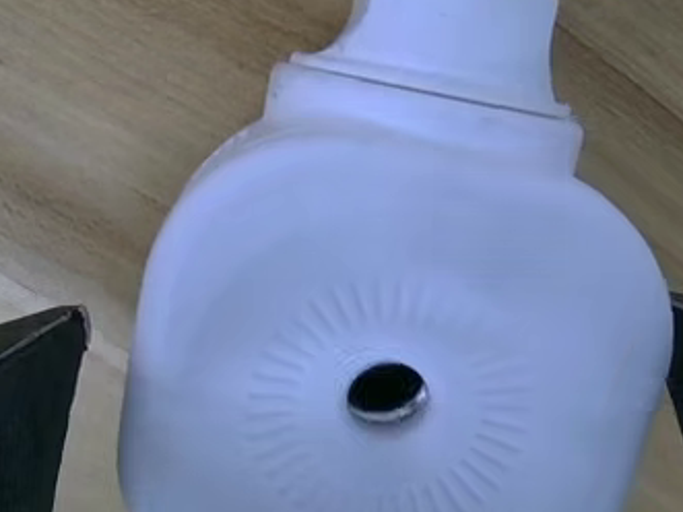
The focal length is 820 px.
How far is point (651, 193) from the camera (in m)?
0.118
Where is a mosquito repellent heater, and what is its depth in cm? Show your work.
Pixel: (395, 391)
Edges: (187, 189), (660, 276)
Size in the image = √((660 - 187)² + (276 - 189)²) = 481 px
Actual size ≈ 5.0 cm
Depth = focal length · actual size / size in the image = 820 · 5.0 / 481 = 8.5 cm
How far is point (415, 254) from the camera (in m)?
0.080
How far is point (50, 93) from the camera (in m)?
0.118
